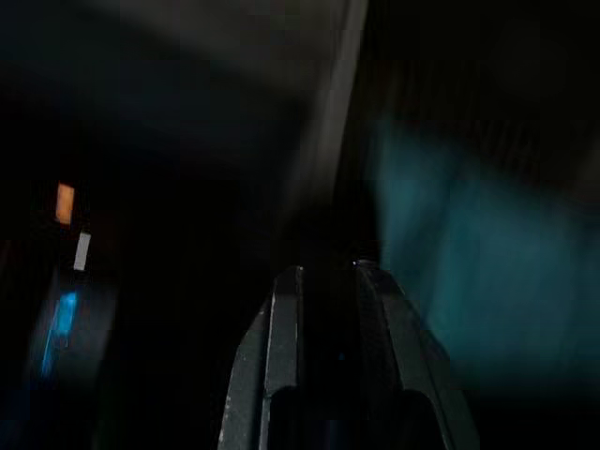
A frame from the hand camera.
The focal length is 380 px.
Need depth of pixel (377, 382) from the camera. From where the picture was taken, pixel (377, 382) is about 70 mm away.
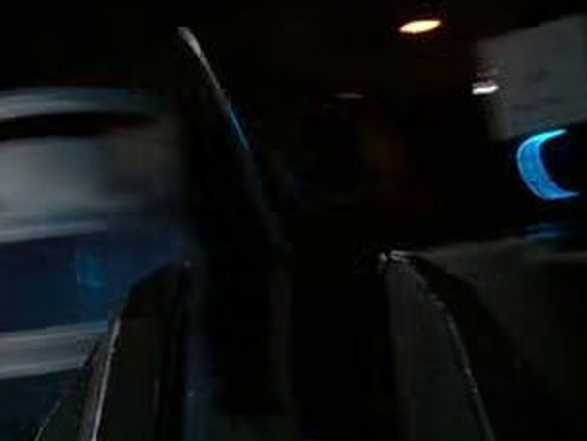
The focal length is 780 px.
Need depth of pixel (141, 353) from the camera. From where the picture was taken, pixel (141, 353) is about 85 mm away.
